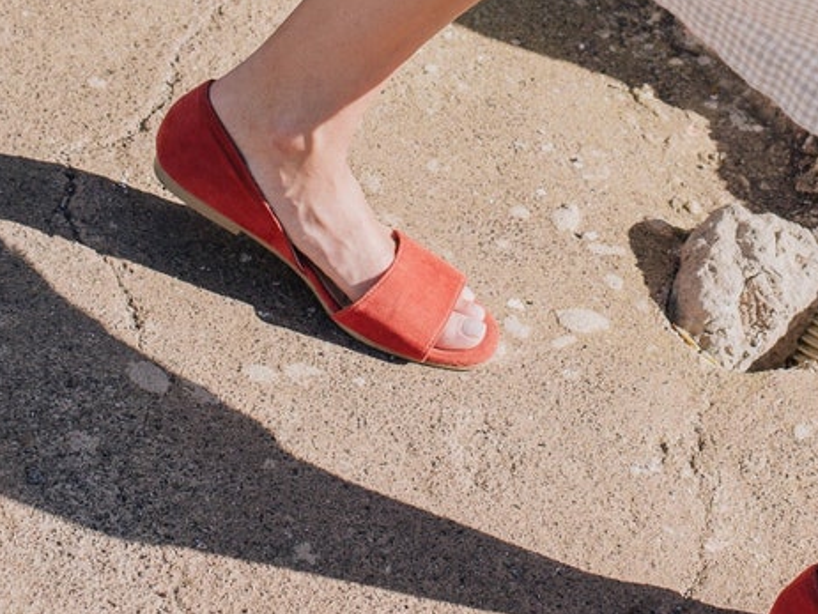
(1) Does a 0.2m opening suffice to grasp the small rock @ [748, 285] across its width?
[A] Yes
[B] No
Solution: A
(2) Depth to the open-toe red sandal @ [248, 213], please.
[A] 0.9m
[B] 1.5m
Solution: B
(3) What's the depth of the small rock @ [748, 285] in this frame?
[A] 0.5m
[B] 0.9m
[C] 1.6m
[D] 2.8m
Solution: C
